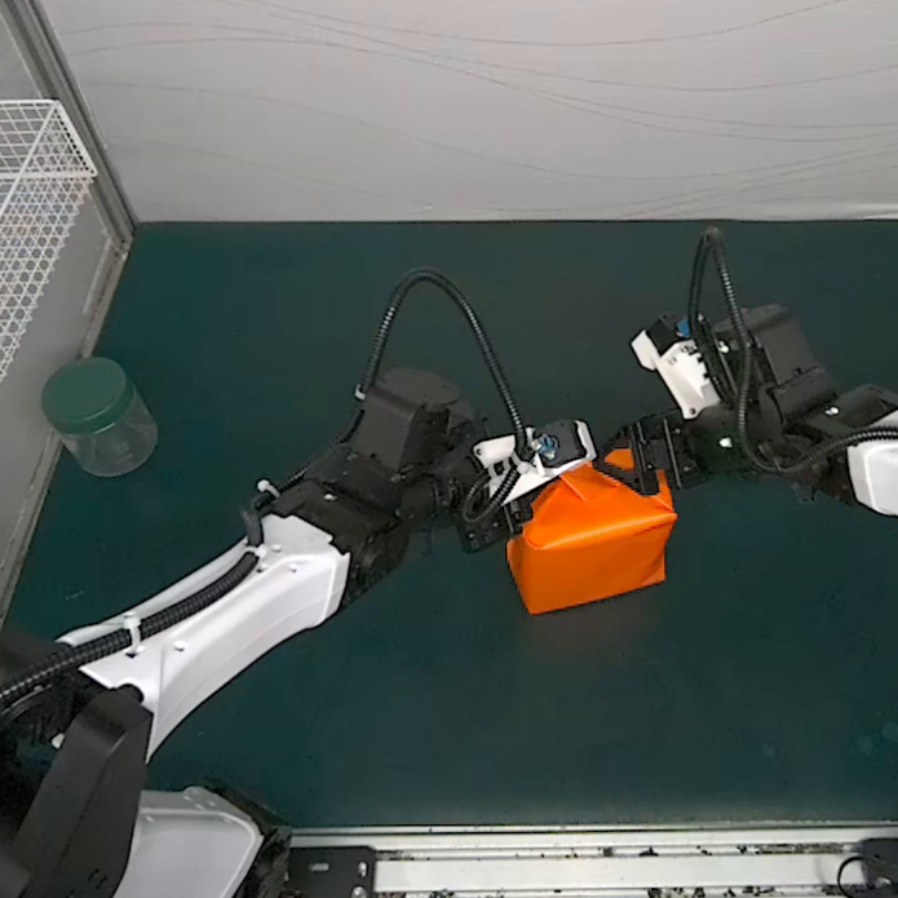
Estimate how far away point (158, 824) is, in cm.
53.3
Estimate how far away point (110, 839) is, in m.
0.44
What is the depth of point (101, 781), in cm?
41.7
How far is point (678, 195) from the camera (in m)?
1.24
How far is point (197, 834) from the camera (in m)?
0.61
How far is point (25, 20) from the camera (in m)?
1.01
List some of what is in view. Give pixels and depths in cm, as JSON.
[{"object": "green lidded glass jar", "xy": [110, 428], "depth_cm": 94.0}, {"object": "aluminium base rail", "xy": [677, 896], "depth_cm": 76.4}]
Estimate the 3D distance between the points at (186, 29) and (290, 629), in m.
0.72
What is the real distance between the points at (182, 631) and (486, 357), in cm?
30.3
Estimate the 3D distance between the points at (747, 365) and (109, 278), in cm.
89.4
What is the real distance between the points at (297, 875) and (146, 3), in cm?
85.6
